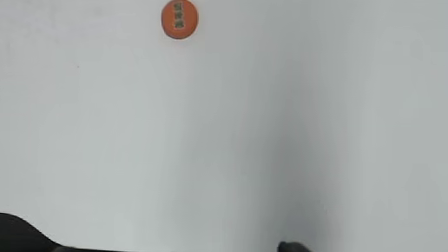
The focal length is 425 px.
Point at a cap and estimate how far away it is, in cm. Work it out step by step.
Location: (178, 17)
Endpoints: (161, 19), (198, 19)
Apparent size = 198 - 161 = 37 px
True size ≈ 2.9 cm
Distance = focal length * true size / apparent size = 425 * 2.9 / 37 = 33.3 cm
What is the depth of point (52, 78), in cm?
35.3
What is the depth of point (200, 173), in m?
0.342
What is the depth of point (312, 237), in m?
0.336
